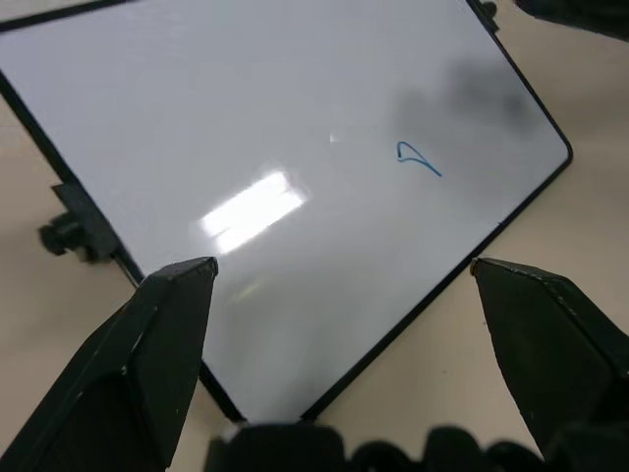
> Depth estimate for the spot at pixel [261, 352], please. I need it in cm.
15.6 cm
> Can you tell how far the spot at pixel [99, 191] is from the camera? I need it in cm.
14.8 cm
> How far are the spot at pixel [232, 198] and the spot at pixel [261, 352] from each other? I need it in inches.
2.6 in
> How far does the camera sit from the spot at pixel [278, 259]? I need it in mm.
168 mm
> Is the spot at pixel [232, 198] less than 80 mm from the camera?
no
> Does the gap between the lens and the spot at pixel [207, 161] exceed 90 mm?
yes
